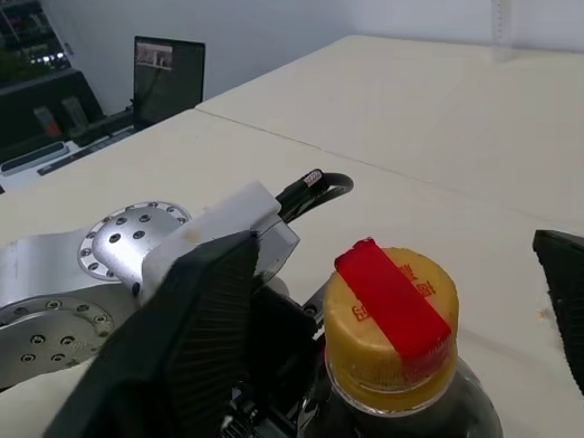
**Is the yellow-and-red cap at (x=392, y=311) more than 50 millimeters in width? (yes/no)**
no

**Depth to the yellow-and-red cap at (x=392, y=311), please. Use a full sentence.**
The depth of the yellow-and-red cap at (x=392, y=311) is 87 millimeters.

